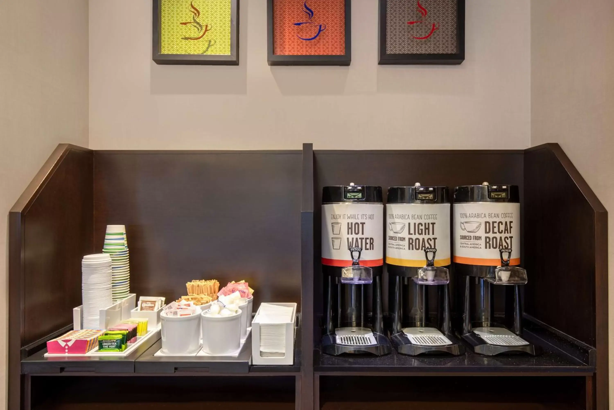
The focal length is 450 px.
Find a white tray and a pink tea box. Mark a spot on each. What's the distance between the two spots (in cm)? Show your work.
White tray: at (111, 354), depth: about 130.1 cm
Pink tea box: at (74, 342), depth: about 130.7 cm
Gap across the image: about 11.5 cm
Depth gap = 130.7 - 130.1 = 0.6 cm
Straight-line distance = sqrt(gap across the image^2 + depth gap^2) = sqrt(11.5^2 + 0.6^2) = 11.5 cm
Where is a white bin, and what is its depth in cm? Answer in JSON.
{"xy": [288, 340], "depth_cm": 129.4}
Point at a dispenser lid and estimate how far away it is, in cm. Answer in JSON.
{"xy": [487, 193], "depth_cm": 144.2}
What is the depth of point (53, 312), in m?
1.442
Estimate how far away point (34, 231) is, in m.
1.366
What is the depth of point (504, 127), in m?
1.766
